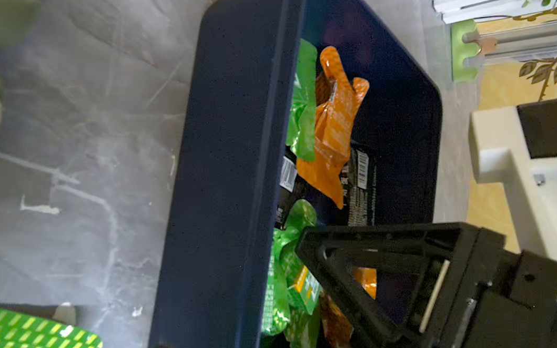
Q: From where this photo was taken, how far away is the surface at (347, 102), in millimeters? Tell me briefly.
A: The distance from the camera to the surface at (347, 102) is 246 mm.
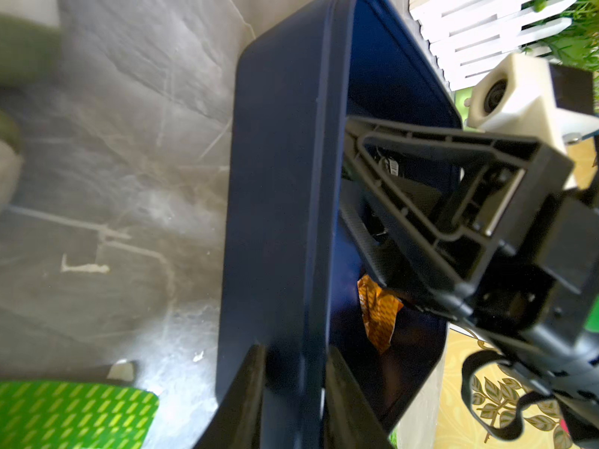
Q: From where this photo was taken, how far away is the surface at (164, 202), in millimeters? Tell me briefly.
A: The distance from the camera to the surface at (164, 202) is 97 mm.
